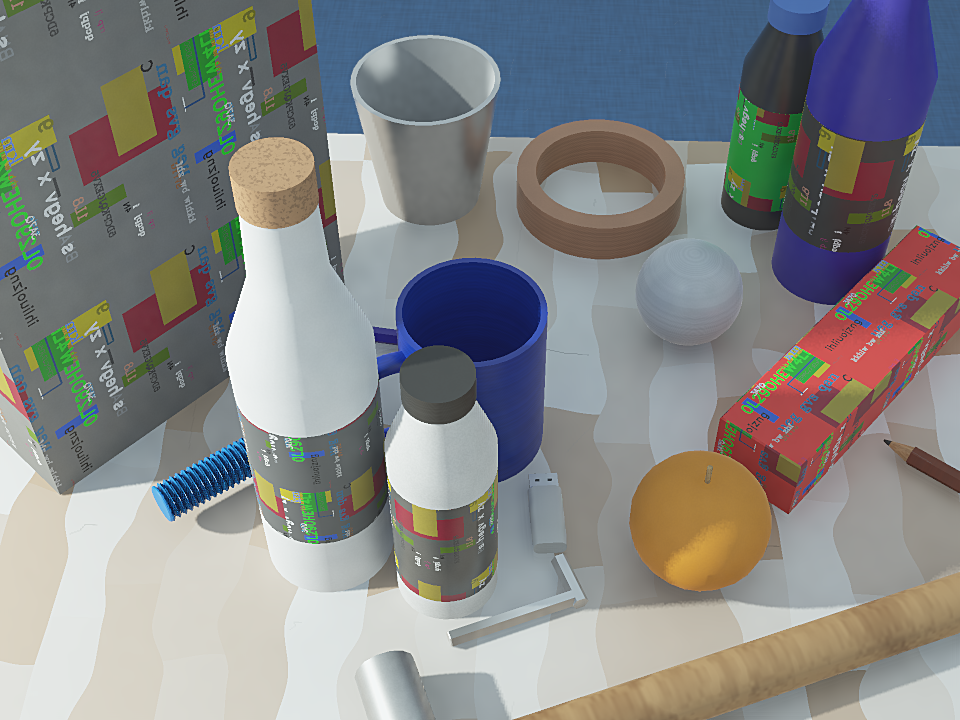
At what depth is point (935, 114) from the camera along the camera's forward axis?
1922 mm

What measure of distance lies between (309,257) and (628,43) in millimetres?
1645

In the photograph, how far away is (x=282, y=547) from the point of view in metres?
0.605

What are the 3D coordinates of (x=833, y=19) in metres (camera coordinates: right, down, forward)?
(0.550, -0.530, 2.083)

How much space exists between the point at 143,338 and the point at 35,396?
5.9cm

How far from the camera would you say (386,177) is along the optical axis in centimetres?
76.9

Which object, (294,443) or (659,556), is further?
(659,556)

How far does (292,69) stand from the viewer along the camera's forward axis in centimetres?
62.4

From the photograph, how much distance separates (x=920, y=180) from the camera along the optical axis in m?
0.813

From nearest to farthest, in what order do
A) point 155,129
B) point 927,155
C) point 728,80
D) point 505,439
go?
point 155,129, point 505,439, point 927,155, point 728,80

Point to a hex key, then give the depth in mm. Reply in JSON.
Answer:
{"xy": [530, 610], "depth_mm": 606}

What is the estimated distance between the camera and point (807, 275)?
0.734 m

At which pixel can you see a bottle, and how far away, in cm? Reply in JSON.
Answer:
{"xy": [443, 486], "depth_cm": 53.7}

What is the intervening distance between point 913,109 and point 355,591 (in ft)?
1.159

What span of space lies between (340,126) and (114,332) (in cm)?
132.8

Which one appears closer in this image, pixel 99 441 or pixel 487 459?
pixel 487 459

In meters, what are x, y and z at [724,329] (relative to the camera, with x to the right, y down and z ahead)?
(0.128, -0.016, 0.701)

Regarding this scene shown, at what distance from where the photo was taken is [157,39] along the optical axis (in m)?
0.555

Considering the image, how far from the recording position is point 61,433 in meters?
0.637
